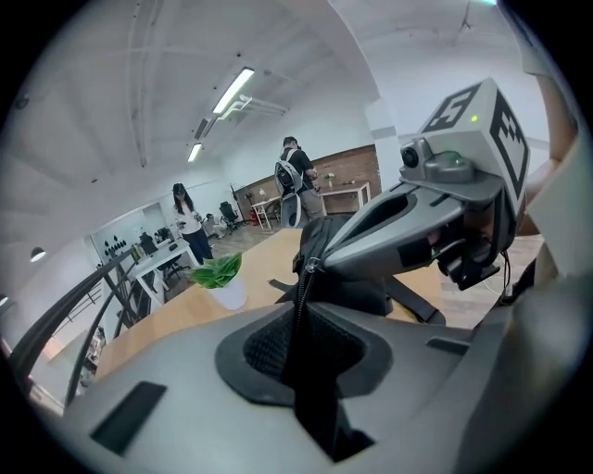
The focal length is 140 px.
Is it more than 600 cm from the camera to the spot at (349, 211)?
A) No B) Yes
A
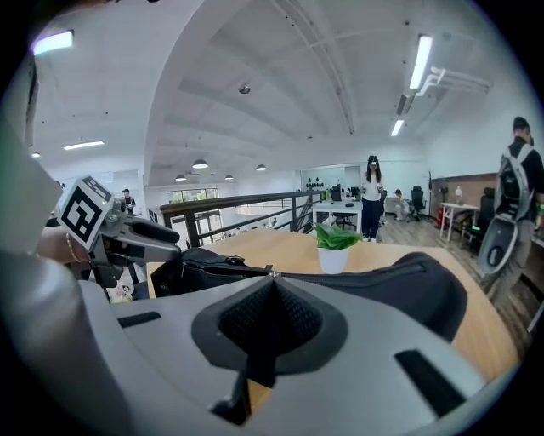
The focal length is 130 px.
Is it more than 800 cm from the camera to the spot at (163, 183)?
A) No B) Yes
A
